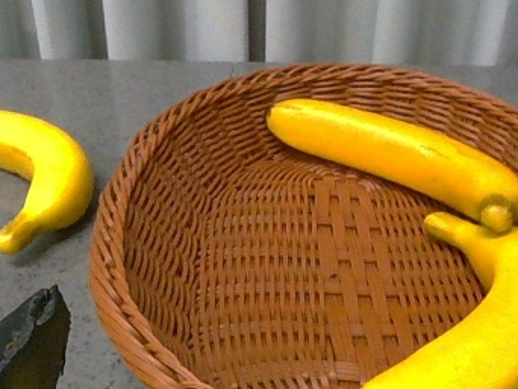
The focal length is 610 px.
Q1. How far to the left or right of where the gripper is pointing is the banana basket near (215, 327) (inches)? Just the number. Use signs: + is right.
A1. -0.9

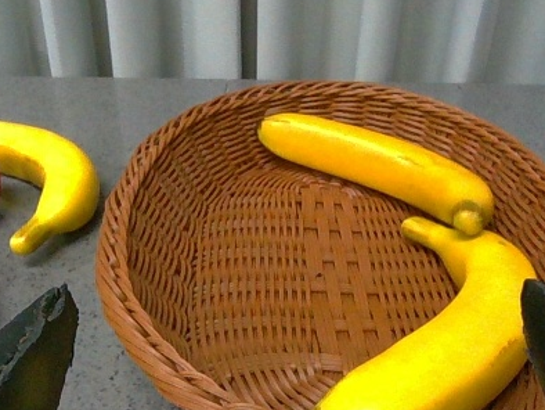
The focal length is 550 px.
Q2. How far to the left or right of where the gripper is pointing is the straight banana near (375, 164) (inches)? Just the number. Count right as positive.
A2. +3.4

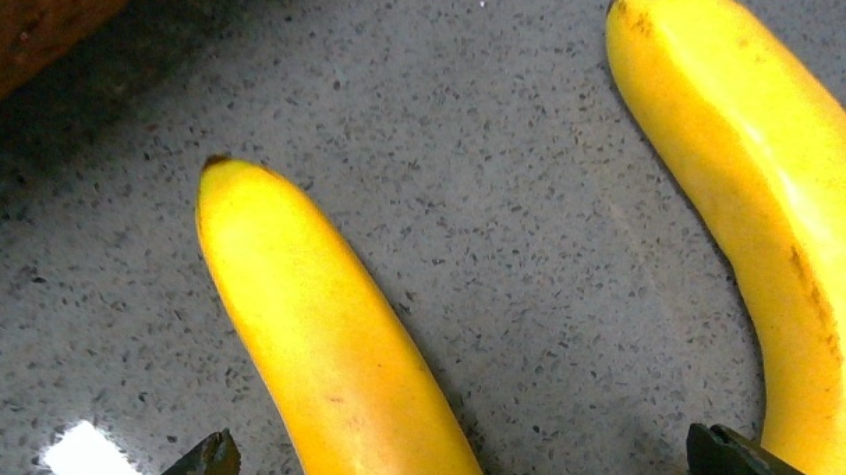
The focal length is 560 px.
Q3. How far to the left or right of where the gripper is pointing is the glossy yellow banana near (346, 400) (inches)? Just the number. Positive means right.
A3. -0.7

